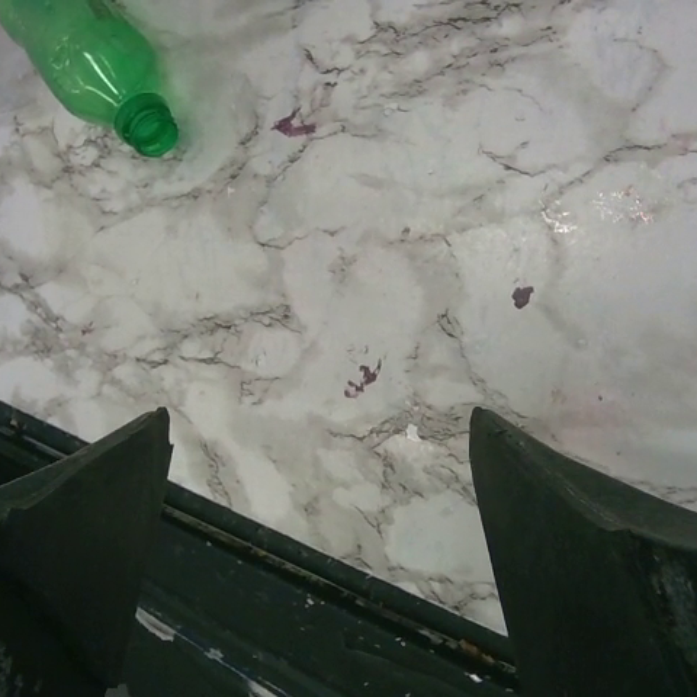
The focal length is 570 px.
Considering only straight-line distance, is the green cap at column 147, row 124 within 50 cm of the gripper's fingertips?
yes

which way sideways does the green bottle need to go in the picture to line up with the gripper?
right

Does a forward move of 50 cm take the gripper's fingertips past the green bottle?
yes

